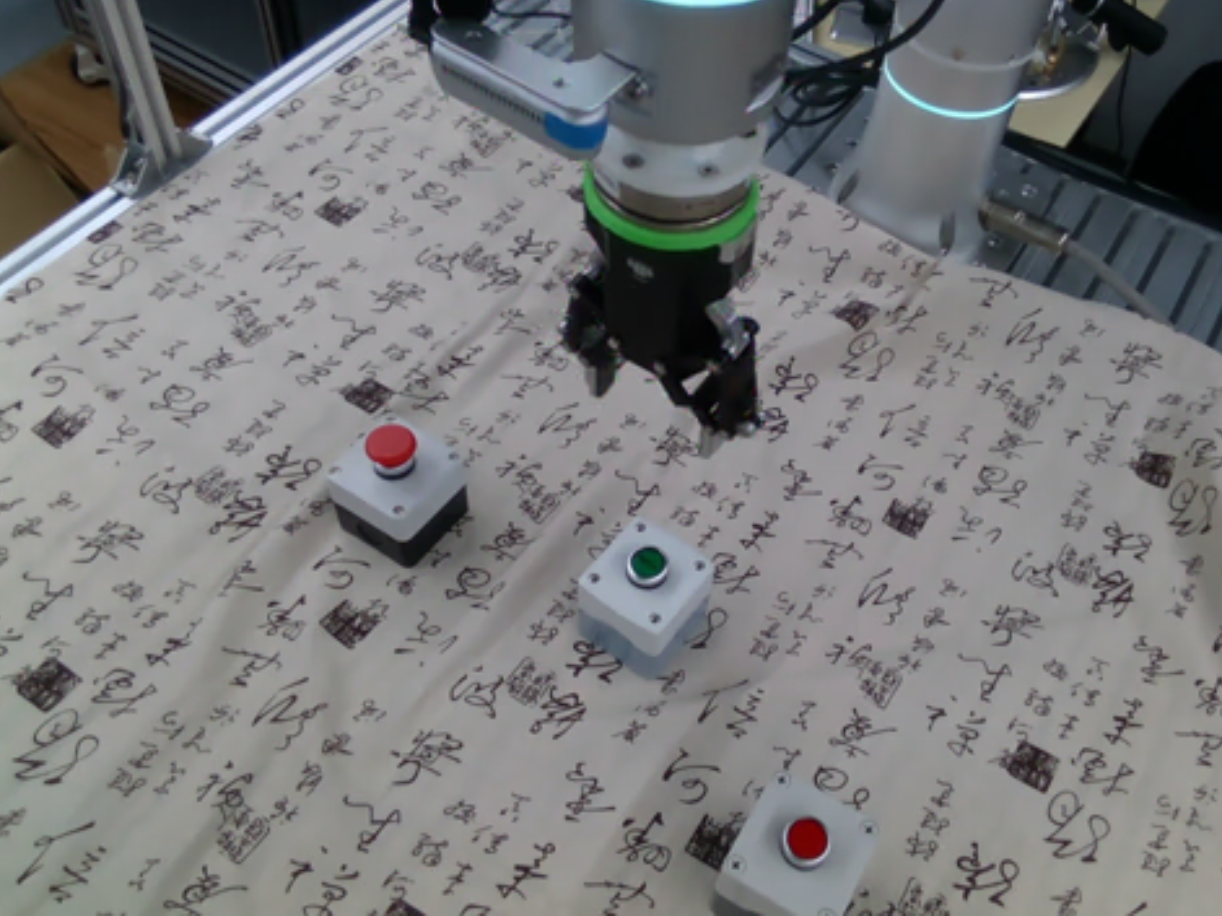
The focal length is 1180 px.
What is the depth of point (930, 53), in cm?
98.4
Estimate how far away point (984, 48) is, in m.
0.97
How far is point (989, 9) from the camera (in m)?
0.94
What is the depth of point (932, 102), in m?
1.01
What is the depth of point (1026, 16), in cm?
95.1
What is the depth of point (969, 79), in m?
0.99
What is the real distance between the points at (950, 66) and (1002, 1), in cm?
6.9
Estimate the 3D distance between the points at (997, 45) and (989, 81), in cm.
3.5
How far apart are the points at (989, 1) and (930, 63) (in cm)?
7.5
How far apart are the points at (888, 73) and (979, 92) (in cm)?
8.7
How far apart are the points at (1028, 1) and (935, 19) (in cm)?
7.5
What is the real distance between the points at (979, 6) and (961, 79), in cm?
6.6
